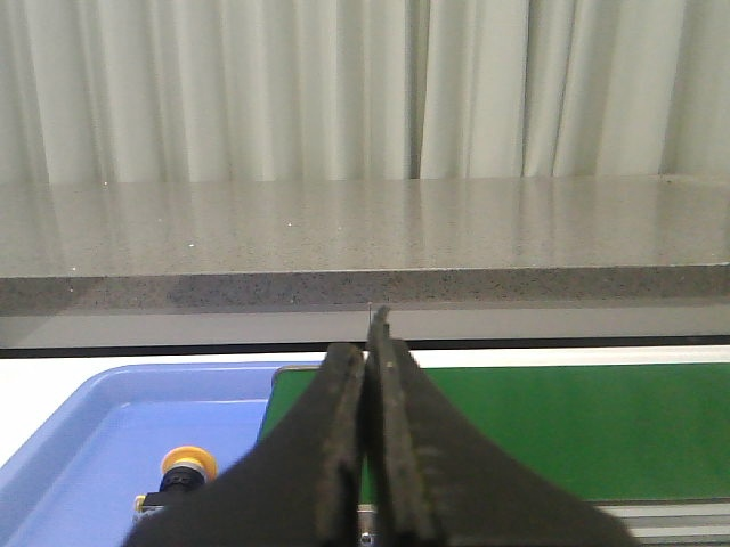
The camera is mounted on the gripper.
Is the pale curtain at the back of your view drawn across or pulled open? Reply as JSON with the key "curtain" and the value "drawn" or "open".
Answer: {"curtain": "drawn"}
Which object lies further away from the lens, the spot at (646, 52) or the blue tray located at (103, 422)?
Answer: The spot at (646, 52)
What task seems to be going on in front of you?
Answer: It isn't clear, as your gripper is not visibly holding anything and just hangs over the scene.
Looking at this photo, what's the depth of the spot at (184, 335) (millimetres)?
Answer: ~623 mm
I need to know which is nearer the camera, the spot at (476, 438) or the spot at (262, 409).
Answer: The spot at (476, 438)
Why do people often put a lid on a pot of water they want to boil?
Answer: To trap heat so it boils faster
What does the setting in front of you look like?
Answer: It looks like a mock kitchen counter with a speckled stone-like top, a blue basin and a green panel.
